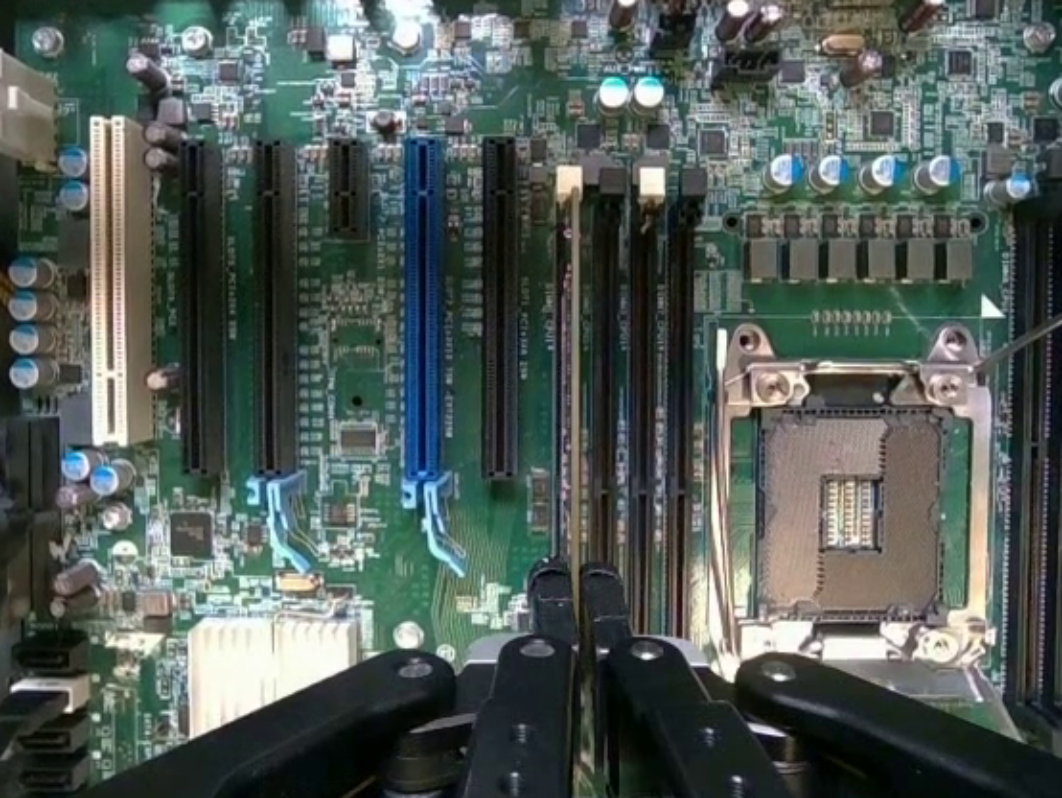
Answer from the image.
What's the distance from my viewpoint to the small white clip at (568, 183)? Close to 7in.
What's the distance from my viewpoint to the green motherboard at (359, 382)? Close to 8in.
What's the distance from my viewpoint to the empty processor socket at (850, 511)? Close to 8in.
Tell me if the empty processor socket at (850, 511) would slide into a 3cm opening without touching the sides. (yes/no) No
